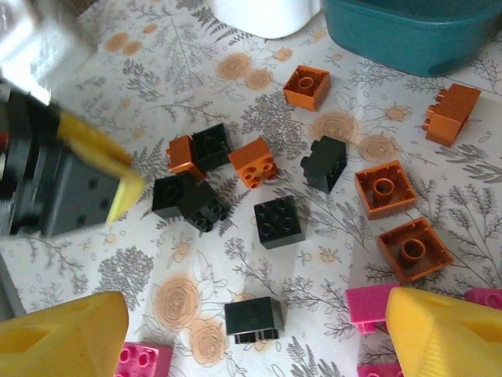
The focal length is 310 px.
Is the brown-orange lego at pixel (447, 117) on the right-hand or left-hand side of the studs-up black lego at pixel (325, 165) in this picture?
right
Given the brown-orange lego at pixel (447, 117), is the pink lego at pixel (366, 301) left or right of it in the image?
left
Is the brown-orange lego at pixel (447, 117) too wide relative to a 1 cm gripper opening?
yes
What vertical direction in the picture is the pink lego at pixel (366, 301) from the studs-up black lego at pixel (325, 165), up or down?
down
